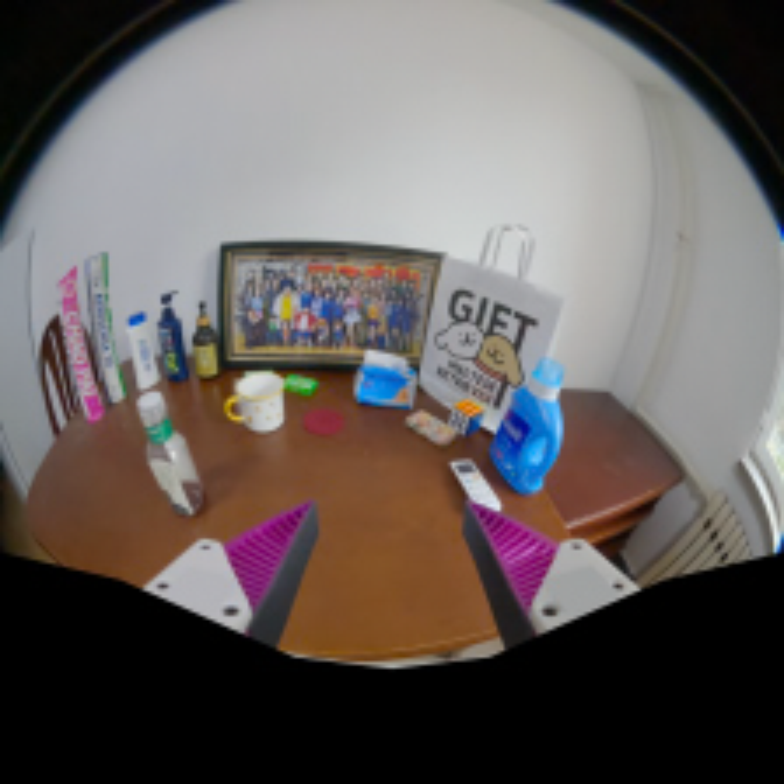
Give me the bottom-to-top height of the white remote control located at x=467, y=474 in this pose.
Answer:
~24 mm.
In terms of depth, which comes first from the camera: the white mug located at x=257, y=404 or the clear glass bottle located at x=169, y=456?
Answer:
The clear glass bottle.
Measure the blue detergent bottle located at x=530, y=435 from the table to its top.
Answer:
~225 mm.
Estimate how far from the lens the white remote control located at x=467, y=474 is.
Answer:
~526 mm.
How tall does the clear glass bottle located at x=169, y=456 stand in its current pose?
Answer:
~202 mm.
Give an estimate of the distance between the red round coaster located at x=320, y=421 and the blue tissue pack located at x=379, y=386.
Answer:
~160 mm.
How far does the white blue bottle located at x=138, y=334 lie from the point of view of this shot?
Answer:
~541 mm.
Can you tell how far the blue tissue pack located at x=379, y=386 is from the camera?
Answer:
~700 mm.
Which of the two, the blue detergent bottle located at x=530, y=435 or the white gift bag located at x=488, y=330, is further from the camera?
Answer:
The white gift bag.
